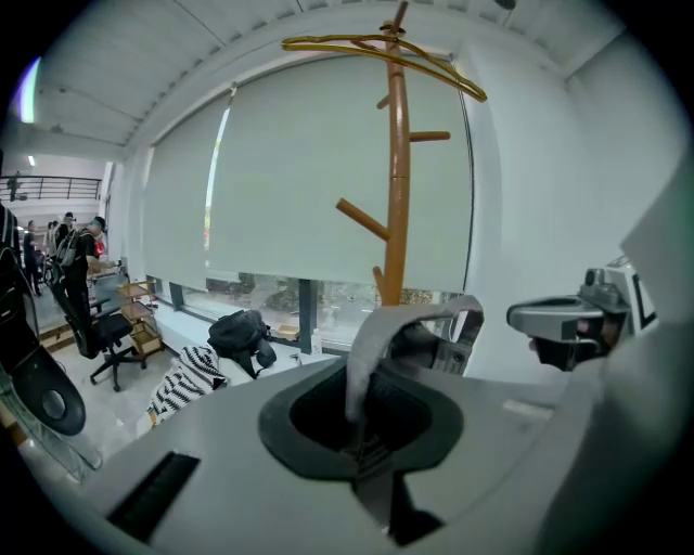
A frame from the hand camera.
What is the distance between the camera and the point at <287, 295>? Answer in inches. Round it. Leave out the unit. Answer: 50
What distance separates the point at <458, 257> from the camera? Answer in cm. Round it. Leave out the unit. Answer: 75
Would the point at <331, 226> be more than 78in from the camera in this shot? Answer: No.
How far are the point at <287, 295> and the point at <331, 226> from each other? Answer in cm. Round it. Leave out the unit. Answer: 74
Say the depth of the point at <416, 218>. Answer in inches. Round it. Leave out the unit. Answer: 30
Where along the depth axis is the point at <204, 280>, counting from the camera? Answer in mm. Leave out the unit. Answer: 1049
